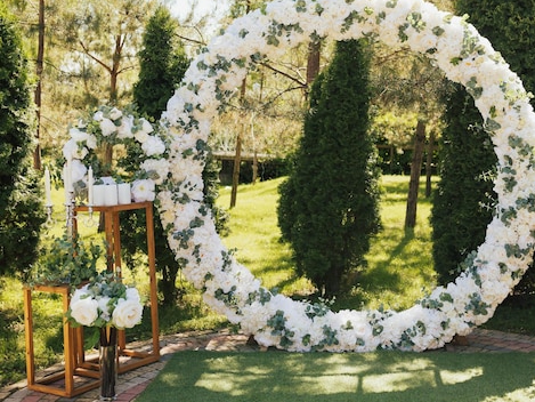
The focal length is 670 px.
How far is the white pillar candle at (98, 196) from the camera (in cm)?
480.5
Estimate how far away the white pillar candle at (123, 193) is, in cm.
497.3
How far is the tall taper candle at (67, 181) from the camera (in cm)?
475.0
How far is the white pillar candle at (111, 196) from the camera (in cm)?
484.8
